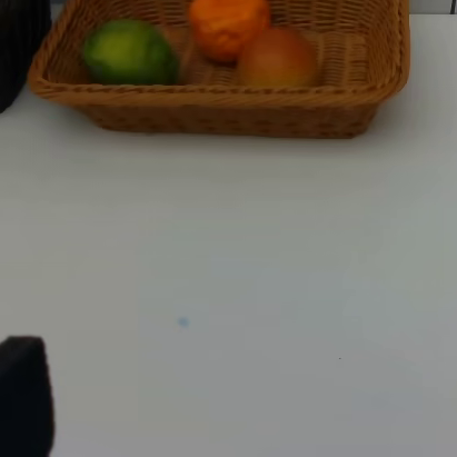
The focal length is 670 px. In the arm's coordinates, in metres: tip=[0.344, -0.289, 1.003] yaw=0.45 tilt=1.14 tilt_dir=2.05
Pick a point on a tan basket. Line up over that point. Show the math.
Tan basket: at (236, 123)
Going straight down, the gripper lands: below the picture
Offset right in the picture ≈ -0.043 m
Offset up in the picture ≈ 0.356 m
Picture right, in the arm's axes = (cos(yaw), sin(yaw)) = (cos(0.45), sin(0.45)) = (0.900, 0.435)
Picture up, in the arm's axes = (-sin(yaw), cos(yaw)) = (-0.435, 0.900)
Move = offset right × picture right + offset up × picture up = -0.043 × (0.900, 0.435) + 0.356 × (-0.435, 0.900) = (-0.194, 0.302) m
Goal = tip + move = (0.344, -0.289) + (-0.194, 0.302) = (0.150, 0.013) m
Distance to move = √((-0.194)² + 0.302²) = 0.359 m
Lined up before the move (within 0.02 m)? 0.359 ≥ 0.02, so no
